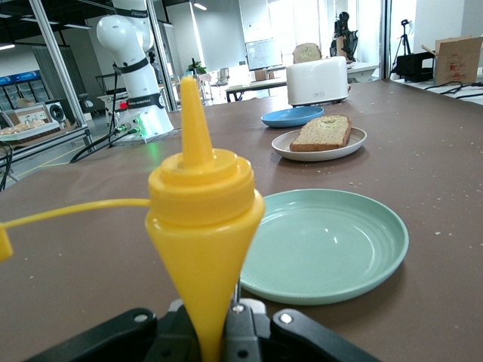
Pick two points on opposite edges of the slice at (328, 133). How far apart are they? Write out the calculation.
True size ≈ 10.8 cm
Edges: (299, 133), (349, 133)
Size in pixels = 349 - 299 = 50 px
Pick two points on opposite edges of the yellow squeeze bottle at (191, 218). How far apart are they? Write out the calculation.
True size ≈ 3.3 cm
Edges: (151, 206), (252, 236)
Size in pixels = sqrt((252 - 151)^2 + (236 - 206)^2) = 105 px
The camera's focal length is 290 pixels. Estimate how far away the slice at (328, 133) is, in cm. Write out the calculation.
Distance from the camera = focal length * true size / size in pixels = 290 * 10.8 / 50 = 62.6 cm
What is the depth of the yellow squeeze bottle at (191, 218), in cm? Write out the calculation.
Distance from the camera = focal length * true size / size in pixels = 290 * 3.3 / 105 = 9.1 cm
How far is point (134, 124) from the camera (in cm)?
104.0
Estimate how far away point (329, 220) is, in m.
0.36
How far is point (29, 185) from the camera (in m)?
0.74
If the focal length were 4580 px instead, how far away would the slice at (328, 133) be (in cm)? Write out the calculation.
Distance from the camera = focal length * true size / size in pixels = 4580 * 10.8 / 50 = 989.3 cm
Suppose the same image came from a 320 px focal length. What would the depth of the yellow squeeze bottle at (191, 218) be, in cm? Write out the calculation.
Distance from the camera = focal length * true size / size in pixels = 320 * 3.3 / 105 = 10.1 cm
